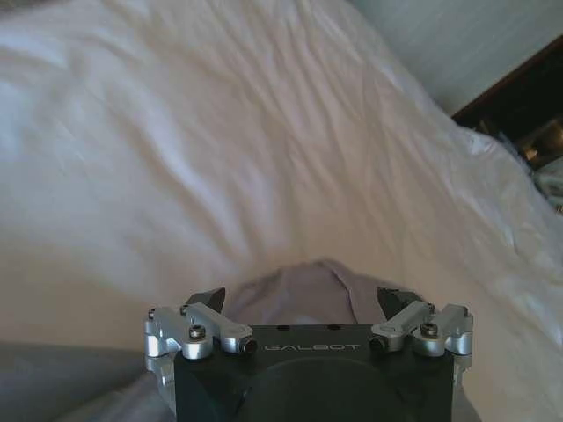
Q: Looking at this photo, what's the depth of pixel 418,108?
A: 1058 millimetres.
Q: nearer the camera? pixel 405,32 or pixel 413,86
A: Pixel 413,86.
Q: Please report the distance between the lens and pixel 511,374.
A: 519 millimetres.
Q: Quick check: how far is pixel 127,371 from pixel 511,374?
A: 559 millimetres.
